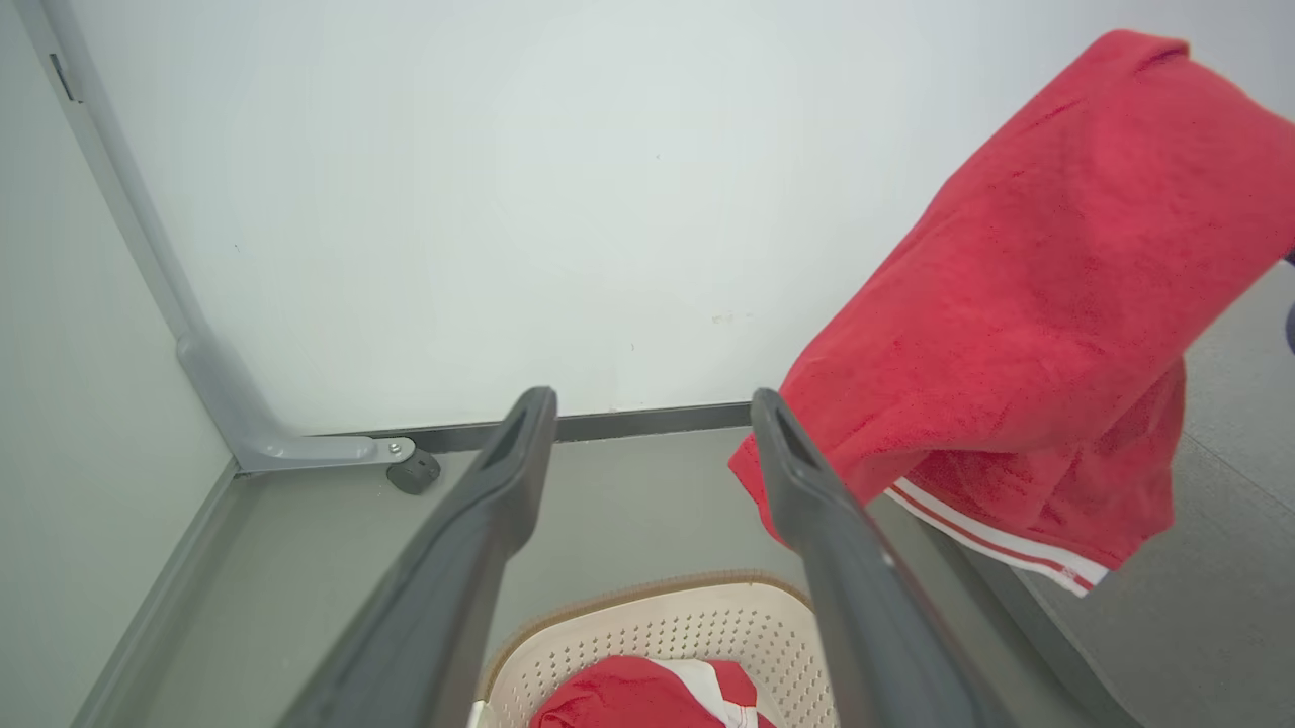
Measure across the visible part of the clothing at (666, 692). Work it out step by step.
True size ≈ 19.2 cm
Edges: (555, 692), (756, 692)
Apparent size = 756 - 555 = 201 px
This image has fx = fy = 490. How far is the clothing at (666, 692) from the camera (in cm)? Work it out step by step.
Distance = focal length * true size / apparent size = 490 * 19.2 / 201 = 46.8 cm
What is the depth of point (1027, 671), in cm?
51.8
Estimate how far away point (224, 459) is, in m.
0.544
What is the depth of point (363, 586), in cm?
53.2
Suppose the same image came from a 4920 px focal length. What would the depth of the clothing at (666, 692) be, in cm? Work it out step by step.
Distance = focal length * true size / apparent size = 4920 * 19.2 / 201 = 470.0 cm
